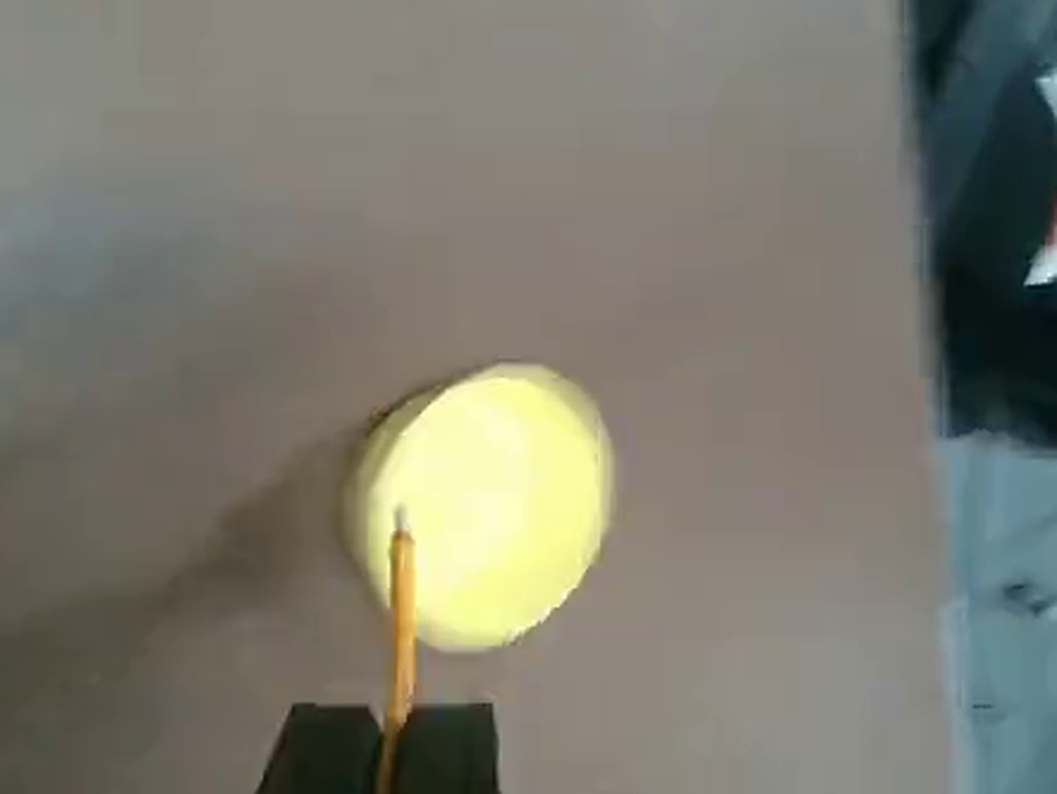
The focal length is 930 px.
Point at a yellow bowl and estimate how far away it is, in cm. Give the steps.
Position in the image: (496, 460)
Endpoints: (442, 391), (531, 626)
Span in pixels = sqrt((531 - 442)**2 + (626 - 391)**2) = 251 px
Real span ~ 11.3 cm
Depth = focal length * real span / span in pixels = 930 * 11.3 / 251 = 41.9 cm
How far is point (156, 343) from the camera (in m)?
0.352
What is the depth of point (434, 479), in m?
0.426
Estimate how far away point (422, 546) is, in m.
0.428
